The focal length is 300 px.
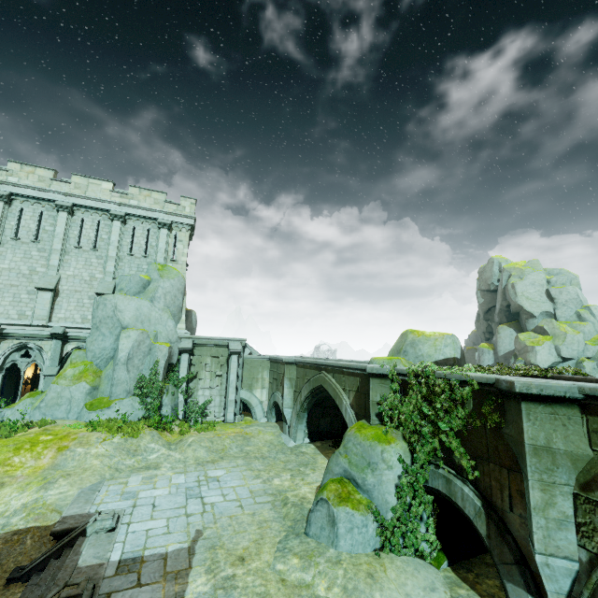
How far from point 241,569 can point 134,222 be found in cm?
2203

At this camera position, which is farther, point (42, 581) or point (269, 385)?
point (269, 385)

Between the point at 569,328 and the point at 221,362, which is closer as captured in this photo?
the point at 221,362

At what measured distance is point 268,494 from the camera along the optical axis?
11453 mm

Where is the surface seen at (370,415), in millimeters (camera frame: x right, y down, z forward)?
(2495, 4061, 10438)

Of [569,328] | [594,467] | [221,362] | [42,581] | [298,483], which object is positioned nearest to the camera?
[594,467]

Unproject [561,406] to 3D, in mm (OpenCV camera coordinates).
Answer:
(4927, 2029, 5621)

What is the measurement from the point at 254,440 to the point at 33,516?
10293 millimetres

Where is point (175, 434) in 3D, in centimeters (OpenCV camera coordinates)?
(-774, 844, 1869)

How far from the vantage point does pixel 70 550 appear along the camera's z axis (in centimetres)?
825

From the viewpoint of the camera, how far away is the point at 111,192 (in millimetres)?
21734

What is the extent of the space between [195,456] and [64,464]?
17.6ft

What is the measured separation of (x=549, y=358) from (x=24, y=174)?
4865cm

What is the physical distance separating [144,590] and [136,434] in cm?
989

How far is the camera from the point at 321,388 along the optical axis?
49.6ft

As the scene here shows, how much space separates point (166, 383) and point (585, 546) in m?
20.3

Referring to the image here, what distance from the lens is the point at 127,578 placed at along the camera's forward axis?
23.2 ft

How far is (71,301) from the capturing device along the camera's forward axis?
1977 cm

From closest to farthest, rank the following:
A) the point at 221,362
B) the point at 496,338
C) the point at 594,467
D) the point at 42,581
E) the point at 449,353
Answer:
the point at 594,467 < the point at 42,581 < the point at 449,353 < the point at 221,362 < the point at 496,338

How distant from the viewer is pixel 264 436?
1880cm

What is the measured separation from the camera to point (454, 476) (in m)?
7.57

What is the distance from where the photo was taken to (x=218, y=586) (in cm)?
694

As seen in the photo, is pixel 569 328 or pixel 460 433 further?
pixel 569 328
